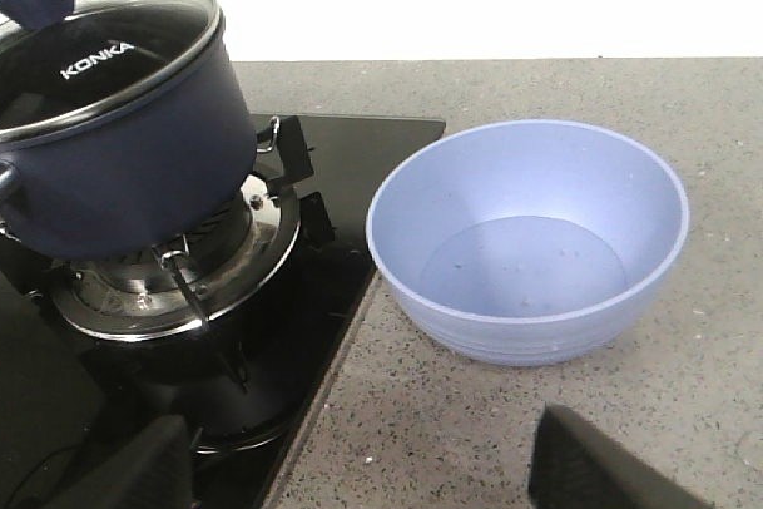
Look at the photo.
**Question:** How far does the hand have to reach forward to get level with the bowl at (525,238)? (Unit: inches) Number only.
**Answer:** 10.0

**Question:** Fingertips to the pot at (107,128): how far? (Unit: inches) Number only.
**Answer:** 9.4

**Question:** Do you need to move left to be aligned with the bowl at (525,238)? (yes/no)
**Answer:** no

